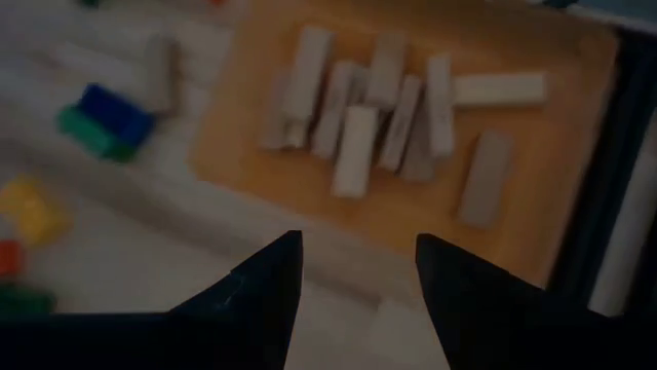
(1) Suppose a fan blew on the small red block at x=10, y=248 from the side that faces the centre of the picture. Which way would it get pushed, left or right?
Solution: left
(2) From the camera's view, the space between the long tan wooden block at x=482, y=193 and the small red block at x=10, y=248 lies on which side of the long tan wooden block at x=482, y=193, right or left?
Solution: left
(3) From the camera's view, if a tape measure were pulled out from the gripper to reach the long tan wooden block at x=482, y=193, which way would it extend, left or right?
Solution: right
